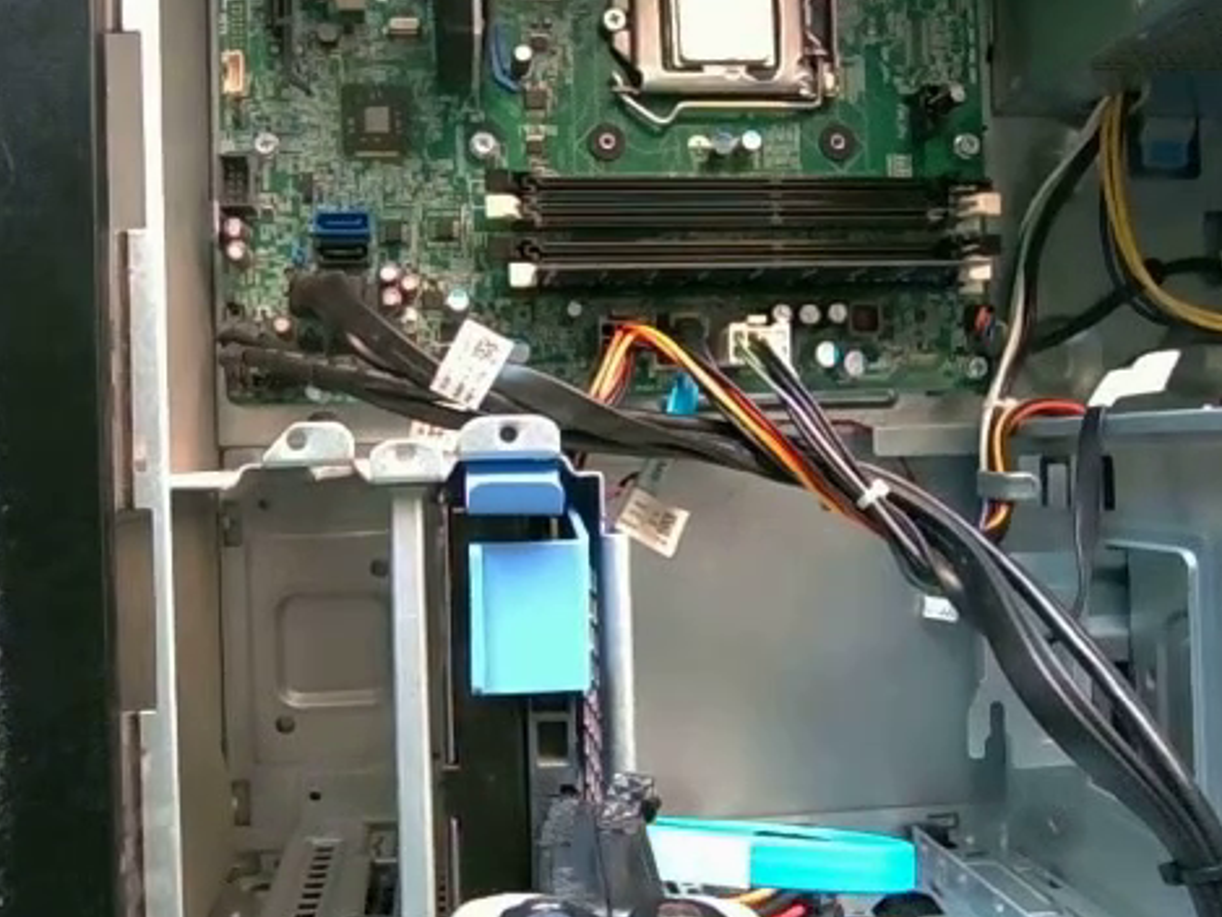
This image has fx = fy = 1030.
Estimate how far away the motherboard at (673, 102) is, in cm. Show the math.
Actual size ≈ 24.1 cm
Edges: (220, 102), (980, 102)
Size in the image = 980 - 220 = 760 px
Depth = focal length · actual size / size in the image = 1030 · 24.1 / 760 = 32.7 cm
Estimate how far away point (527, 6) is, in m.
0.319
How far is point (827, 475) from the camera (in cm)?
27.0
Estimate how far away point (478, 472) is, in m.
0.175
